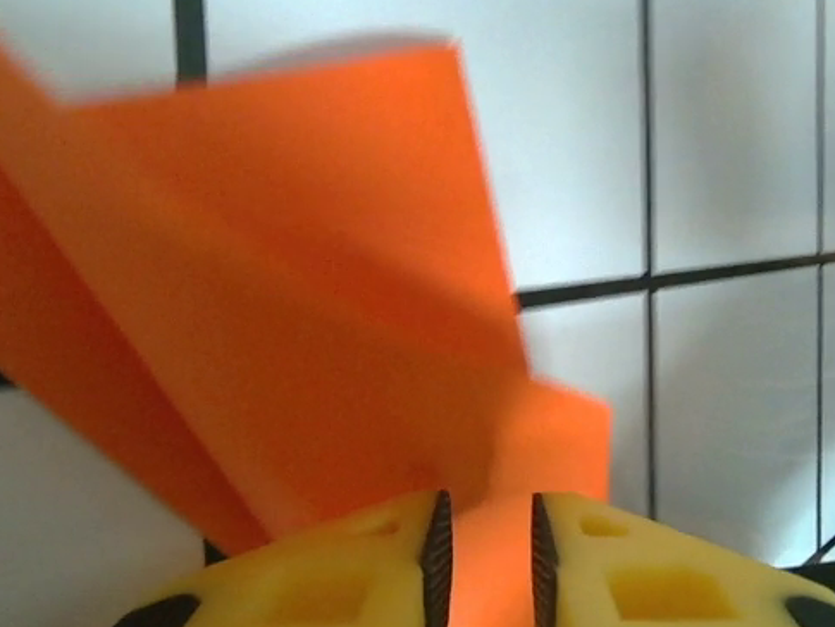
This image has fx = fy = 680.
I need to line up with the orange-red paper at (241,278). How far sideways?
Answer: left 3.1 cm
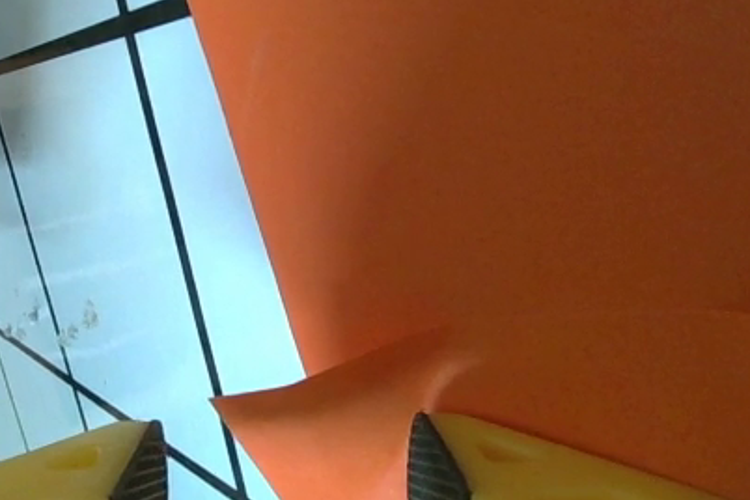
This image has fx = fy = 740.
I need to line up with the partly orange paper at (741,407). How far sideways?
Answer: right 3.9 cm
